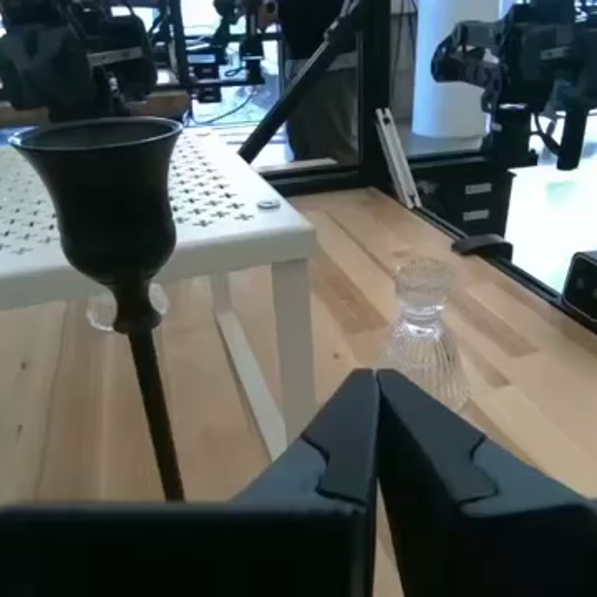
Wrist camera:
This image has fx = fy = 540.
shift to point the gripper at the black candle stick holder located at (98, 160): Left by 2 inches, up by 2 inches
